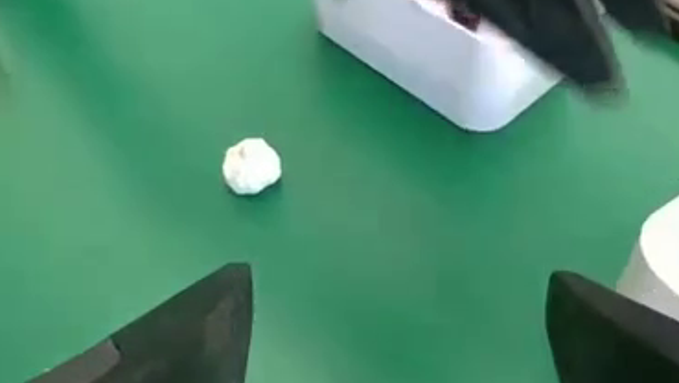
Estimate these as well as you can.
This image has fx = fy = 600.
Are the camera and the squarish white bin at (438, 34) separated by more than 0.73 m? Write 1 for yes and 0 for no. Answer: 0
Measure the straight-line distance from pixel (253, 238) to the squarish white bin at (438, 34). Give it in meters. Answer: 0.166 m
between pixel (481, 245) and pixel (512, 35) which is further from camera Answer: pixel (481, 245)
